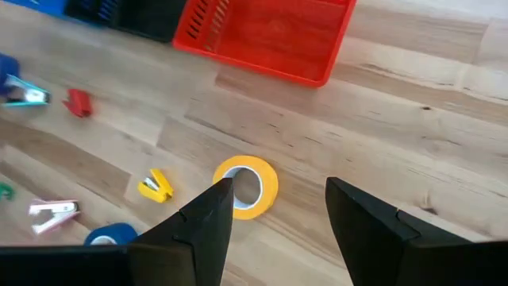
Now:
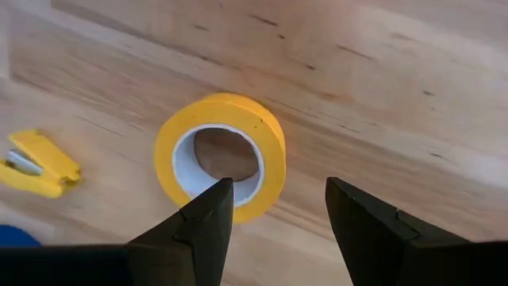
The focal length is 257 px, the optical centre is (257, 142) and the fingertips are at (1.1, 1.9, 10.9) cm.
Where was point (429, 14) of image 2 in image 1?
[344, 124]
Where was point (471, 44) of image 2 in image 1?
[367, 138]
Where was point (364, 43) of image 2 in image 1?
[315, 135]
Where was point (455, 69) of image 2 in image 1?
[360, 149]
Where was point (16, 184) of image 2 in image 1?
[146, 194]
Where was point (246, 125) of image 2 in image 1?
[256, 166]
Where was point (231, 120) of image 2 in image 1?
[250, 163]
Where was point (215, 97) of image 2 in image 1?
[245, 156]
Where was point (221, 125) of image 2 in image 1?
[244, 166]
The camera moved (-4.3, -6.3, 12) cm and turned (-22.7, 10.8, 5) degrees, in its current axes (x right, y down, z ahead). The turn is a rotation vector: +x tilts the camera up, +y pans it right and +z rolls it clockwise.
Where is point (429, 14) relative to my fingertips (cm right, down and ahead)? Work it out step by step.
Match in image 1: (344, 124)
Lens distortion: small
Without the rotation = (344, 124) rotated by (22.7, -10.8, -5) degrees = (292, 10)
Parallax in x = 292 − 429 = -137 px
Pixels from centre = 292 − 257 = 35 px
Depth = (focal length × move right − pixels from centre × move ahead) / parallax = (257 × (-4.3) − 35 × 12) / (-137) = (-1105.1 − 420) / (-137) = -1525.1 / (-137) = 11.1 cm
Right of the camera ≈ 7.5 cm
Down from the camera ≈ -5.6 cm
From the fingertips = (right, down, depth) − fingertips = (7.5, -5.6, 11.1) − (1.1, 1.9, 10.9) = (6.4, -7.5, 0.2) cm
Between the fingers? no
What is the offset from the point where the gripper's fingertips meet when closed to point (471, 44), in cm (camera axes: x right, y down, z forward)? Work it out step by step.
Match in image 1: (367, 138)
Lens distortion: small
Without the rotation = (367, 138) rotated by (22.7, -10.8, -5) degrees = (315, 25)
Parallax in x = 315 − 471 = -156 px
Pixels from centre = 315 − 257 = 58 px
Depth = (focal length × move right − pixels from centre × move ahead) / parallax = (257 × (-4.3) − 58 × 12) / (-156) = (-1105.1 − 696) / (-156) = -1801.1 / (-156) = 11.5 cm
Right of the camera ≈ 9.7 cm
Down from the camera ≈ -4.5 cm
From the fingertips = (right, down, depth) − fingertips = (9.7, -4.5, 11.5) − (1.1, 1.9, 10.9) = (8.6, -6.4, 0.6) cm
Between the fingers? no
